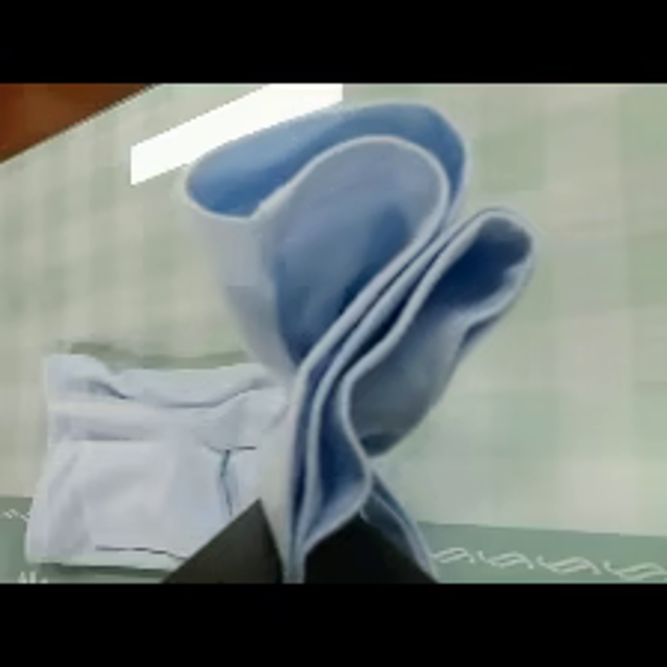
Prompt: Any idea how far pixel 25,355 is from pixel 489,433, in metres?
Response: 0.511 metres.

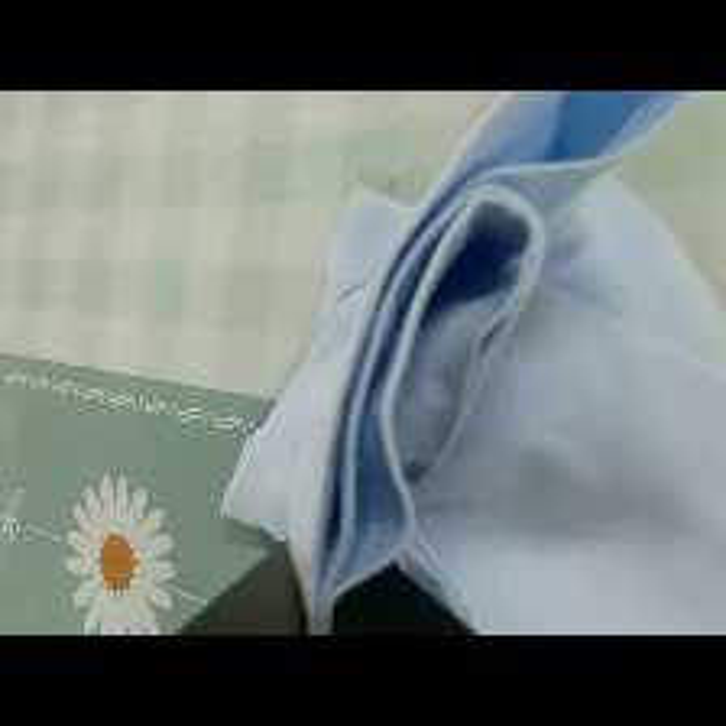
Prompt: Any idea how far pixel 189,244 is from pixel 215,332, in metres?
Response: 0.070 metres.

